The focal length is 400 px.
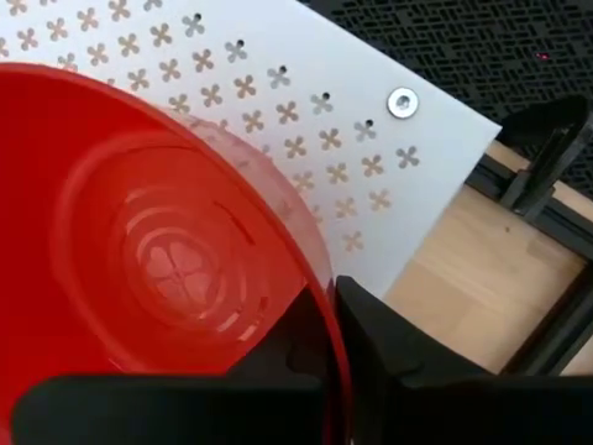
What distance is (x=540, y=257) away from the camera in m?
0.253

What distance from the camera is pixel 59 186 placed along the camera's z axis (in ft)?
0.398

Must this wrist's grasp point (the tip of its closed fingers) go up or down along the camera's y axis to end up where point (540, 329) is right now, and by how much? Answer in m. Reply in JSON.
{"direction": "down", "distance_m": 0.051}

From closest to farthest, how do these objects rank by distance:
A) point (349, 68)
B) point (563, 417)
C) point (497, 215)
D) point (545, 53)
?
1. point (563, 417)
2. point (349, 68)
3. point (497, 215)
4. point (545, 53)

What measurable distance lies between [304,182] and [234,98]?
0.032 metres

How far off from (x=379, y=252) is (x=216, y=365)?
0.211 feet

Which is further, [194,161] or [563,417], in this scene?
[194,161]

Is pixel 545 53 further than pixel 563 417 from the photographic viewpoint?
Yes

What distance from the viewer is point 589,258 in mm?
245

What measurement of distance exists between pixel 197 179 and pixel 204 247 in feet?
0.069

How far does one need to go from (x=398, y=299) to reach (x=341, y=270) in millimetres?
162

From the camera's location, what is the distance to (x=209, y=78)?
117 millimetres

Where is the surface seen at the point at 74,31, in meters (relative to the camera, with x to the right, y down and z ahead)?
(-0.068, -0.058, 0.119)

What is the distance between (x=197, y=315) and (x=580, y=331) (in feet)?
0.817

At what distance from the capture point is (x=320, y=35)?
0.364 ft

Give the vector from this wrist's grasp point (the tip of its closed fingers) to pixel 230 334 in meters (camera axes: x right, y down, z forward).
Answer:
(-0.029, 0.017, 0.018)

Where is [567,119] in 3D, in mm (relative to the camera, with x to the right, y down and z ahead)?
(156, -59, 230)

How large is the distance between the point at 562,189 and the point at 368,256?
202mm

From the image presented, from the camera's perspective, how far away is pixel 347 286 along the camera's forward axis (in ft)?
0.320

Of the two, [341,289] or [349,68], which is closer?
[341,289]

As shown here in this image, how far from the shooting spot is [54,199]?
12.3 cm

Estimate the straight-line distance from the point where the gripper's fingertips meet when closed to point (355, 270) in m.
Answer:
0.017

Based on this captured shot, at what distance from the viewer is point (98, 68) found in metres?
0.121

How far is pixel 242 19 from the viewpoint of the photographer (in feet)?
0.370

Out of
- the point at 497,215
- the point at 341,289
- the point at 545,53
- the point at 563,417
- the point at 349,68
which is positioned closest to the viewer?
the point at 563,417

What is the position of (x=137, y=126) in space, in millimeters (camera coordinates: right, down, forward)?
(-46, -28, 114)

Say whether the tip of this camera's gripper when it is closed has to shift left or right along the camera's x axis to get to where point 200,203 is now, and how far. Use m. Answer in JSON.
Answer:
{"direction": "left", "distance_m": 0.037}
